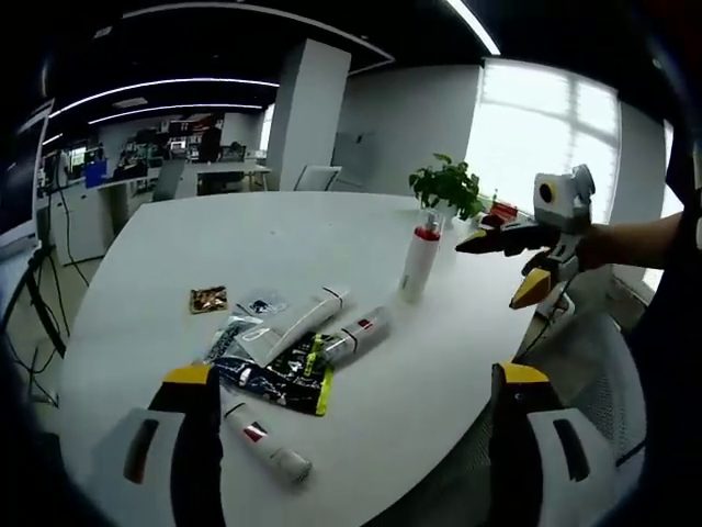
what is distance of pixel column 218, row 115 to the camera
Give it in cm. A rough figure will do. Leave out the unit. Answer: 464
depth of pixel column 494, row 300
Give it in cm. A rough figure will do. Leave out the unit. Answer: 47
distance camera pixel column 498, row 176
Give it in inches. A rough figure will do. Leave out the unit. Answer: 81
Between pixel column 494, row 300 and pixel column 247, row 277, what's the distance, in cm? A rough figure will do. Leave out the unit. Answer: 53
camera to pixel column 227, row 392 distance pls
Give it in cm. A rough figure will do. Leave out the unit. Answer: 17
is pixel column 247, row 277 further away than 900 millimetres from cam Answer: no
